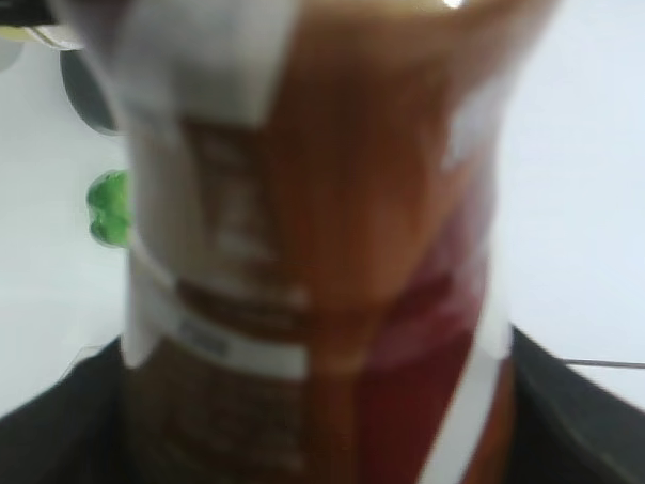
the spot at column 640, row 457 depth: 6 centimetres
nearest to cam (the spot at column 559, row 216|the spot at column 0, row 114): the spot at column 0, row 114
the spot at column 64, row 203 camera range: 33 centimetres
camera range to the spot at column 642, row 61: 34 centimetres
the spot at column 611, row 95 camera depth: 34 centimetres
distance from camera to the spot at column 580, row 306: 36 centimetres
